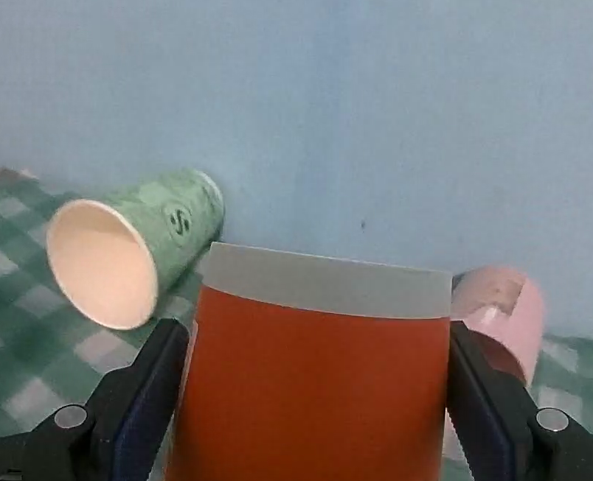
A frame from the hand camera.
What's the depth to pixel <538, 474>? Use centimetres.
Roughly 6.4 centimetres

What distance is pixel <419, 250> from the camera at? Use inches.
Roughly 13.4 inches

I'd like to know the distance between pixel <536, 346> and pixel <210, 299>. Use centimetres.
Roughly 21.9 centimetres

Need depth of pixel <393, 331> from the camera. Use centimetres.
Roughly 8.3 centimetres

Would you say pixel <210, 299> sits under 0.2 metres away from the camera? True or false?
True

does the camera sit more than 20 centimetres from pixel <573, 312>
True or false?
True

